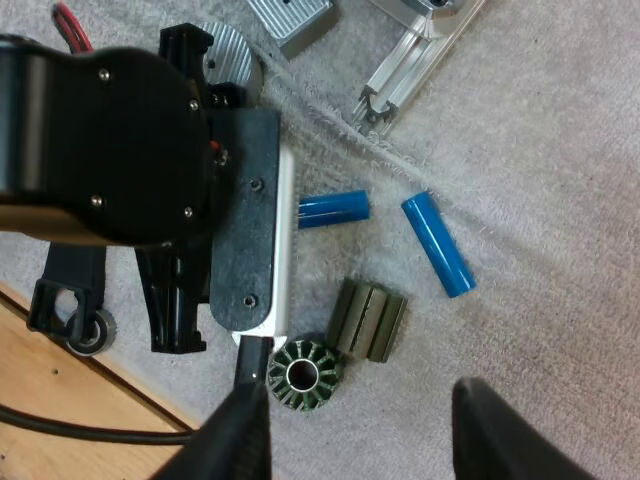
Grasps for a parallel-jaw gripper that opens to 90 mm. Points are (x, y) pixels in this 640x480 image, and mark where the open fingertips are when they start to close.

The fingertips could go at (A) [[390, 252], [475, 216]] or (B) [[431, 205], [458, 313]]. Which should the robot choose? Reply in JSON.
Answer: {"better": "A", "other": "finger_hits_object"}

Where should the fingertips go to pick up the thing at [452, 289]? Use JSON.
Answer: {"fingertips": [[407, 259], [467, 230]]}

